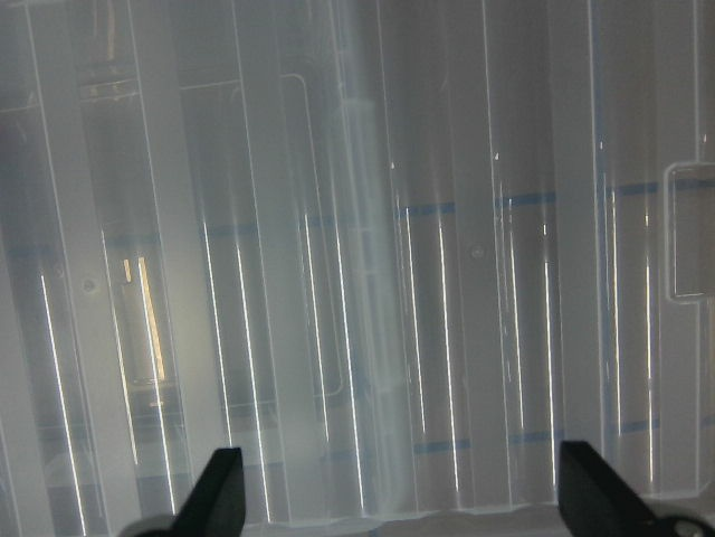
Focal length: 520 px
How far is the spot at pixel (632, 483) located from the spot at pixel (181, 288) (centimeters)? Around 34.1cm, point to point.
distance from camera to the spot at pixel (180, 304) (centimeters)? The spot at pixel (180, 304) sits about 34.7cm away.
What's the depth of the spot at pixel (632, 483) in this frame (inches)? Somewhere near 14.4in.
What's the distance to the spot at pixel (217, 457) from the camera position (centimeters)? 13.8cm, roughly.
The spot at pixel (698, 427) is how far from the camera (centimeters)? Close to 35.8cm.
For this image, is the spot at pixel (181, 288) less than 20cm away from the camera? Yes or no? No.
